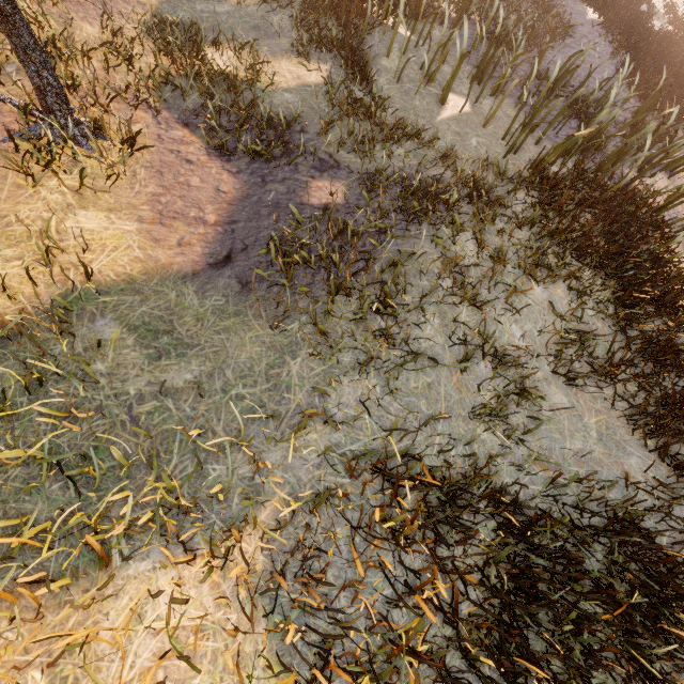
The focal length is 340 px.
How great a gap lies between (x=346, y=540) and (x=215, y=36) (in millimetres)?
7778

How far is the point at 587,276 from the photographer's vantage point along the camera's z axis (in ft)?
16.7

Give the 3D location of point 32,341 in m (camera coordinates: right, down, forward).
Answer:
(-2.29, 0.00, 2.53)

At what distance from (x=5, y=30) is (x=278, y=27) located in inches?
180

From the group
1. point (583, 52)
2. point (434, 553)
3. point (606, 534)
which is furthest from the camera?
point (583, 52)

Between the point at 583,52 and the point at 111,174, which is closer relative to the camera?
the point at 111,174

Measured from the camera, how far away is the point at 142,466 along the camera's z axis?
251cm

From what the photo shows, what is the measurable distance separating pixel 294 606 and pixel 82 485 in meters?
1.67

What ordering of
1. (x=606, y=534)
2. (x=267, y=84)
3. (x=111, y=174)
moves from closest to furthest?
(x=606, y=534)
(x=111, y=174)
(x=267, y=84)

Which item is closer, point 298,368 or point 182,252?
point 298,368

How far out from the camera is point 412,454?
3.05 meters

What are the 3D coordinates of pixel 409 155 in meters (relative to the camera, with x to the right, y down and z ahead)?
(1.06, -2.90, 5.32)

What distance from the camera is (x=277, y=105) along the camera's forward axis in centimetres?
545

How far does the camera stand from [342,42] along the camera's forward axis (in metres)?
6.18

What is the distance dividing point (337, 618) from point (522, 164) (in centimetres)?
745

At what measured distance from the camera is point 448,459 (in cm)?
342

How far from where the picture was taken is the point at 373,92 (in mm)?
5789

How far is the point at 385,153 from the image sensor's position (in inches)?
216

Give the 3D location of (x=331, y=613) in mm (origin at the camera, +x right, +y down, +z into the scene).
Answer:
(-73, 1959, 2463)

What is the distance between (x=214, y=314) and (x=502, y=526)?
3.46 meters

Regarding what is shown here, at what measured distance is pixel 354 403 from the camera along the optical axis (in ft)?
10.8

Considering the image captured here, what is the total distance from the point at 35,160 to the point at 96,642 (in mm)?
4748

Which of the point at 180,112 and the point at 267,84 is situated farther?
the point at 267,84
